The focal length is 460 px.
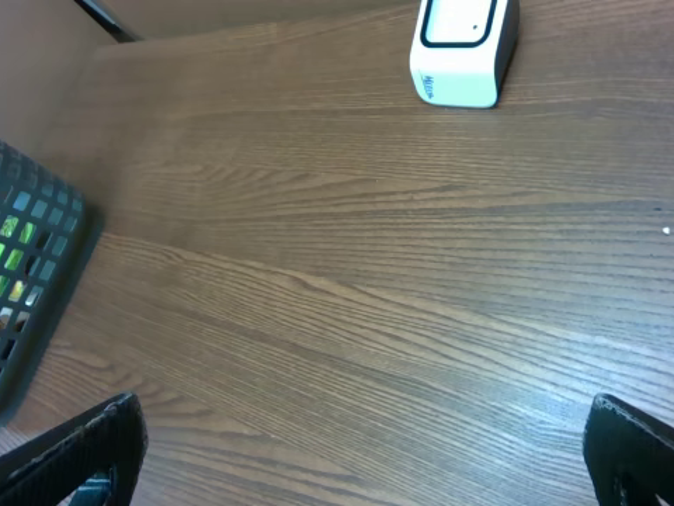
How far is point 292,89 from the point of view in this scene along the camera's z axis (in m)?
0.617

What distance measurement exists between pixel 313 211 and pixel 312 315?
0.398ft

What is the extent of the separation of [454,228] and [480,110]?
0.135 meters

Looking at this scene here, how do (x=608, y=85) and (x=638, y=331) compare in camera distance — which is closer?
(x=638, y=331)

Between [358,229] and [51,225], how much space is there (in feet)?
1.390

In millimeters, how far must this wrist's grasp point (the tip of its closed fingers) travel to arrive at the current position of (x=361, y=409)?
330

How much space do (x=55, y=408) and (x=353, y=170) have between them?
487 millimetres

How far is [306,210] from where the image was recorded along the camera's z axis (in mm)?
524

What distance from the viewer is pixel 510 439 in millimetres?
342

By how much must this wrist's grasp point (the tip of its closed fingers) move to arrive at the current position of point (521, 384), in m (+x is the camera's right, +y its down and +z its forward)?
(0.141, 0.069, 0.257)

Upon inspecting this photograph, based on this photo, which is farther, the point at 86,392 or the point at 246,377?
the point at 86,392

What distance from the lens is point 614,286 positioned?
0.345 m

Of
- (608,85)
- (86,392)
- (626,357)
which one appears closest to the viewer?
(626,357)

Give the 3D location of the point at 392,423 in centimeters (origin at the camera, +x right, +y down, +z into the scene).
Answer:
(4.8, 14.7, 38.9)

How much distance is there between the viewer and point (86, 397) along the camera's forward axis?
0.582 m

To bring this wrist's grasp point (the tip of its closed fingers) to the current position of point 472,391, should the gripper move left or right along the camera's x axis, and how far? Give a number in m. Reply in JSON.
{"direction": "right", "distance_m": 0.107}

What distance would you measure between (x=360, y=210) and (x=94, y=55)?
783 mm

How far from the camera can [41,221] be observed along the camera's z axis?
60.8cm

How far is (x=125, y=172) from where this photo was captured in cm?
73.1

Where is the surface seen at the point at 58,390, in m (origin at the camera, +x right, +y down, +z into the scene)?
(-0.363, 0.179, 0.612)

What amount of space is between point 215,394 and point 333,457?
0.156m

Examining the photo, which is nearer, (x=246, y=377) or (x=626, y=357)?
(x=626, y=357)

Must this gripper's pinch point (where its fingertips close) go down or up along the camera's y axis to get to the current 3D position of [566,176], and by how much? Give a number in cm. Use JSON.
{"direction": "up", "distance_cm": 10.3}

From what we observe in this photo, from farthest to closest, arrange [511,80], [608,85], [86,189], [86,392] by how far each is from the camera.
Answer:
[86,189] → [86,392] → [511,80] → [608,85]

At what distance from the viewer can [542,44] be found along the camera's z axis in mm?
457

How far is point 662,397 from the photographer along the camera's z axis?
0.305 metres

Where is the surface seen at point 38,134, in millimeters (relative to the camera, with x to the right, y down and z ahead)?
(-594, -237, 934)
